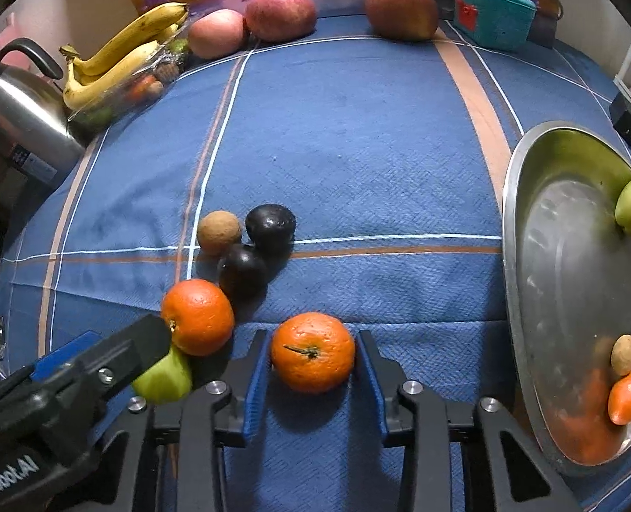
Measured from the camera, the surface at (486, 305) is 11.8 cm away.
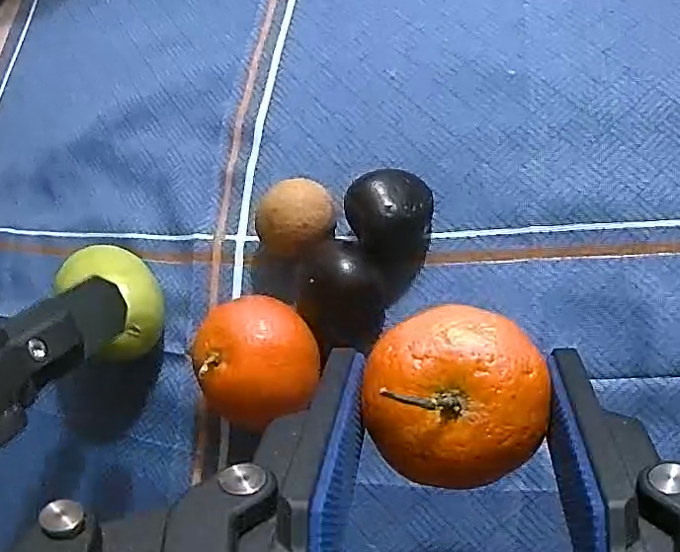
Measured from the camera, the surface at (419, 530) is 16.7 cm away.
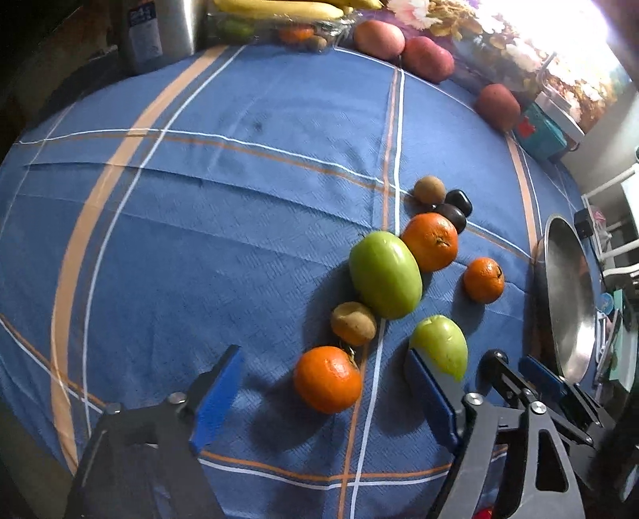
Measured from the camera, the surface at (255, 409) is 12.3 cm away.
